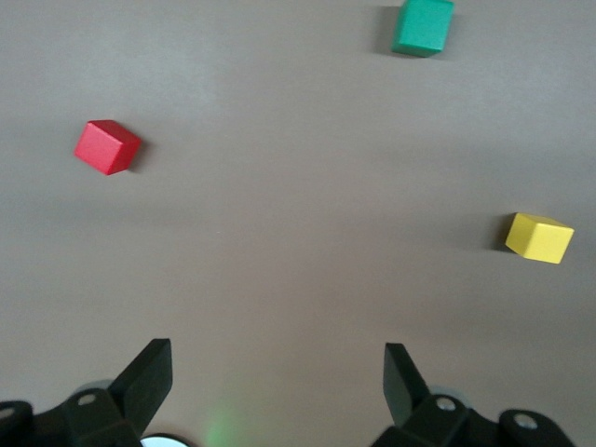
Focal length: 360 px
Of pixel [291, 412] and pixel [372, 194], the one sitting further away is pixel [291, 412].
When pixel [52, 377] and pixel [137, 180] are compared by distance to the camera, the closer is pixel [137, 180].
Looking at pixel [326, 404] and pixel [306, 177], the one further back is pixel [326, 404].
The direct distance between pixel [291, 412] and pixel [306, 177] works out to 410 millimeters.
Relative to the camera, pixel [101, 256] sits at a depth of 543 millimeters.
